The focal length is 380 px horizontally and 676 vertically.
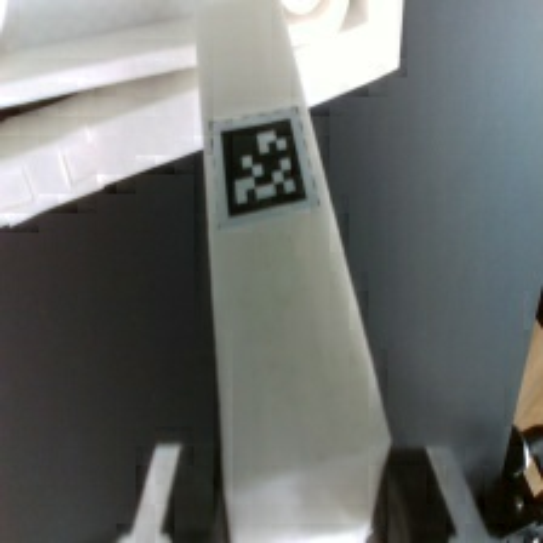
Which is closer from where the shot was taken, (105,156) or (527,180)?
(105,156)

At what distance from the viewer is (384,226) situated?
301mm

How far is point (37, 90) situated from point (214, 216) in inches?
5.87

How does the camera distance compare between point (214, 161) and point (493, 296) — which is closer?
point (214, 161)

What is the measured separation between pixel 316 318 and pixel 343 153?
200mm

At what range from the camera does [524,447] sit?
494 mm

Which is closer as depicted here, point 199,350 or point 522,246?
point 199,350

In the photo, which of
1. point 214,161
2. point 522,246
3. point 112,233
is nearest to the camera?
point 214,161

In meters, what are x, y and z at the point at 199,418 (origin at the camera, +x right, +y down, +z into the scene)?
(-0.065, 0.073, 0.330)

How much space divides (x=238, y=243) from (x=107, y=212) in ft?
0.621

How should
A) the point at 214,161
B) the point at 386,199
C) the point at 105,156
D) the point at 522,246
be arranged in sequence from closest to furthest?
the point at 214,161 → the point at 105,156 → the point at 386,199 → the point at 522,246

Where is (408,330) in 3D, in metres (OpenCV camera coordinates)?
(0.121, 0.032, 0.348)

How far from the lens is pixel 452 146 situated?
0.289 m

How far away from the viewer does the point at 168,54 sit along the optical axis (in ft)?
0.650

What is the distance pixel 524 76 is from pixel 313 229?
268mm

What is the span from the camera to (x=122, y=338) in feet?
0.935

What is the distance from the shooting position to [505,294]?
0.359 m

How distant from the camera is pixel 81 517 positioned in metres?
0.340

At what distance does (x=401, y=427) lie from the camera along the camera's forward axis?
397 mm

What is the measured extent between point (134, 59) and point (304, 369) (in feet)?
0.514

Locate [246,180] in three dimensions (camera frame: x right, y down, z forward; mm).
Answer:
(-7, -12, 98)

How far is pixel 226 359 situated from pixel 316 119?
7.69 inches

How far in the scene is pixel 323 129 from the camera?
26.2 centimetres
